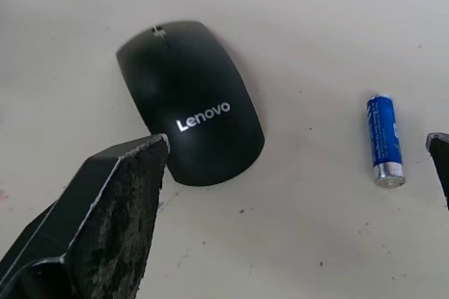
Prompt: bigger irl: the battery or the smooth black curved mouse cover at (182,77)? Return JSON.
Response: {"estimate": "smooth black curved mouse cover"}

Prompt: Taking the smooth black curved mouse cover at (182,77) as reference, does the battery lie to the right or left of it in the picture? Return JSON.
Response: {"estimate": "right"}

